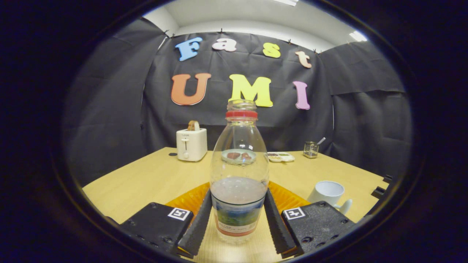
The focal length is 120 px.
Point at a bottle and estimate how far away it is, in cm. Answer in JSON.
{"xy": [239, 175], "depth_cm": 10.0}
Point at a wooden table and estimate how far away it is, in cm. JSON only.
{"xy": [146, 179], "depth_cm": 30.7}
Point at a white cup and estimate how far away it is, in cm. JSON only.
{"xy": [328, 191], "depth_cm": 15.7}
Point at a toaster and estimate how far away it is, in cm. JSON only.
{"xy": [191, 144], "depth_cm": 52.7}
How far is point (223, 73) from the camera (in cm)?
81.3
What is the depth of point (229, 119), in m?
0.113
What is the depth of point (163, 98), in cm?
74.8
